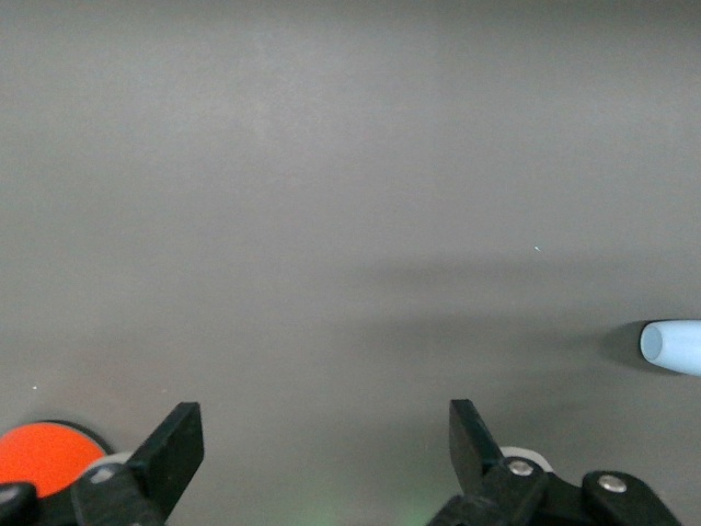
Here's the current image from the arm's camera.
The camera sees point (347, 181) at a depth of 0.530 m.
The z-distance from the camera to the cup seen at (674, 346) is 0.524 m.
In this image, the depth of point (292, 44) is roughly 0.494 m.
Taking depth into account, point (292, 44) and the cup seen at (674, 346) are 0.593 m apart.
